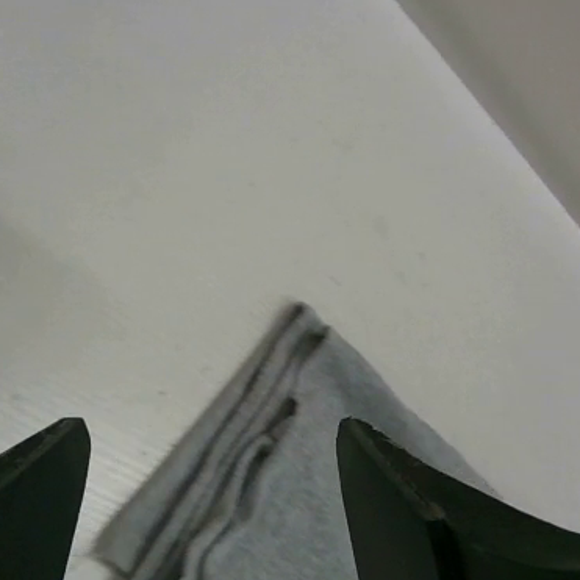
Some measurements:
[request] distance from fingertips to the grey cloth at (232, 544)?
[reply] approx. 6.0 inches
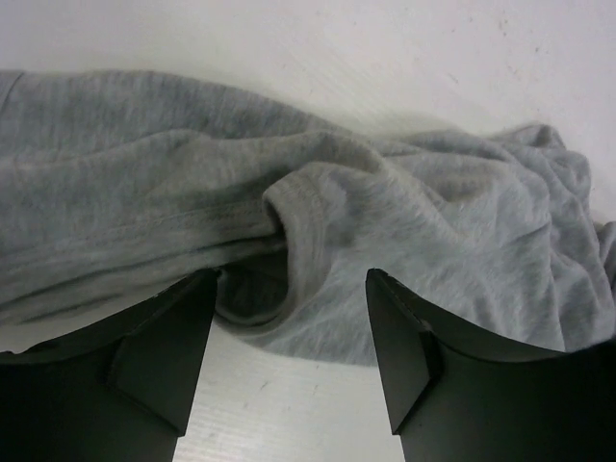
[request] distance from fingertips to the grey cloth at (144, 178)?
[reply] approx. 2.6 inches
